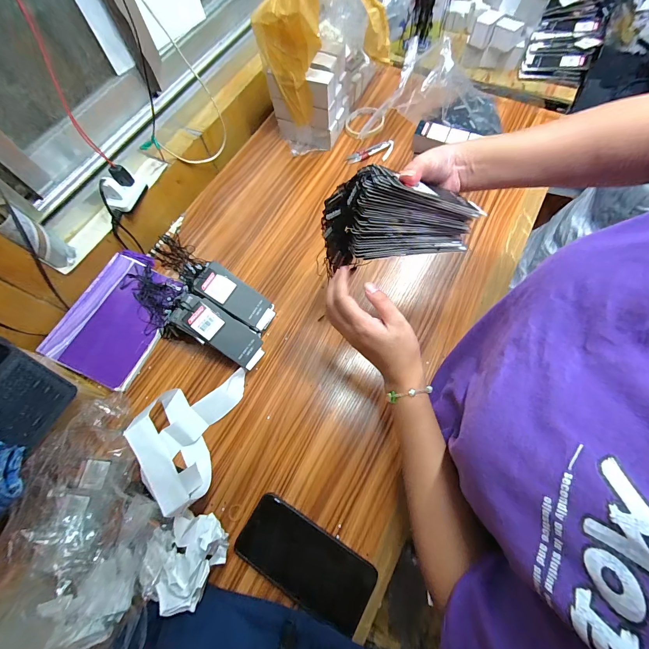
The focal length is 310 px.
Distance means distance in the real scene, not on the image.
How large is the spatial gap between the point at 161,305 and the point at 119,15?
17.43 inches

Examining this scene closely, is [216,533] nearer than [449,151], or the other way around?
[449,151]

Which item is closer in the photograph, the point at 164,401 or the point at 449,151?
the point at 449,151

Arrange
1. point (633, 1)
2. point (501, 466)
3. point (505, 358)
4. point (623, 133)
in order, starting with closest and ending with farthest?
1. point (501, 466)
2. point (505, 358)
3. point (623, 133)
4. point (633, 1)

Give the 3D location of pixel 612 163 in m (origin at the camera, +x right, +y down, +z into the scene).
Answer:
(0.288, -0.161, 0.309)

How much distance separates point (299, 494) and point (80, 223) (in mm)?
581

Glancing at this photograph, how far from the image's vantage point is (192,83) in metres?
0.58

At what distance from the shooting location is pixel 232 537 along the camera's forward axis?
0.40 metres

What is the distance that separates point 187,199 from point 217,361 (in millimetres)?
363

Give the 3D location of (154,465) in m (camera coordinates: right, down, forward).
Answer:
(-0.201, 0.167, 0.366)

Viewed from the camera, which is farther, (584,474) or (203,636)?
(203,636)

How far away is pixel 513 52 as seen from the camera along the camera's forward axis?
2.299 ft

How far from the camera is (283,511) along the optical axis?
411mm

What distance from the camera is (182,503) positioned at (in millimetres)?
357

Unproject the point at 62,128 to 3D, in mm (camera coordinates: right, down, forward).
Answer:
(-402, -301, 475)

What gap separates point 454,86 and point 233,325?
665 millimetres

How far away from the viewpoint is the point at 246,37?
66.4 centimetres

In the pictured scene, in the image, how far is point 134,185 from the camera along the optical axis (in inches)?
21.18

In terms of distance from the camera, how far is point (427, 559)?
0.28 m

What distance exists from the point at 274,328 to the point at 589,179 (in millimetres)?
441

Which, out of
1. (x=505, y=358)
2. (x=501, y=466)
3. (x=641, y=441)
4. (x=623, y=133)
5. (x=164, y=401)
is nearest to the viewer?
(x=641, y=441)

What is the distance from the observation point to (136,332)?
1.685 feet

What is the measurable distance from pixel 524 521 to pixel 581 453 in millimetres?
49
